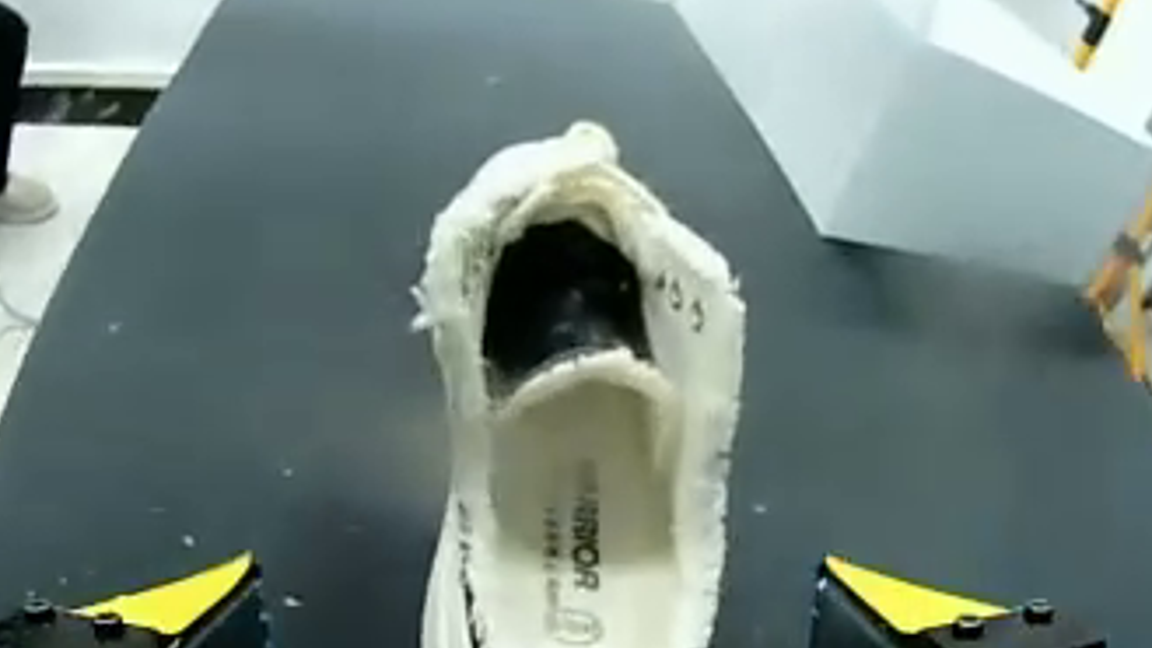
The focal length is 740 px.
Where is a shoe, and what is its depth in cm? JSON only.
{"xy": [586, 316], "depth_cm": 22.6}
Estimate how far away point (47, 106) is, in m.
1.450
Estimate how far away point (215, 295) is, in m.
0.290
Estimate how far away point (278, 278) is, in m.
0.306
